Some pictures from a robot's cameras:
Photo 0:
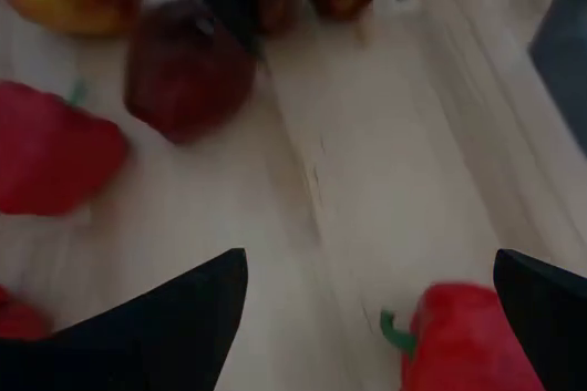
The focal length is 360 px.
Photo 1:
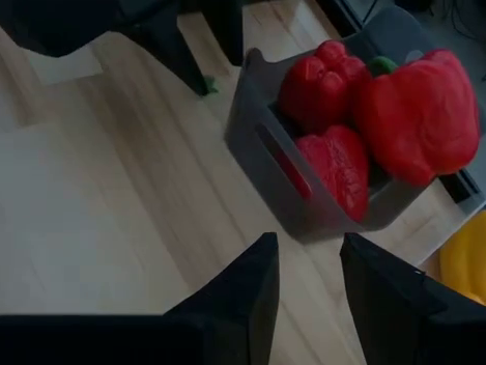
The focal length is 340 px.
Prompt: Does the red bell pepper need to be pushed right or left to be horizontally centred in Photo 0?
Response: right

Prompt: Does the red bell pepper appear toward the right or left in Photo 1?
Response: right

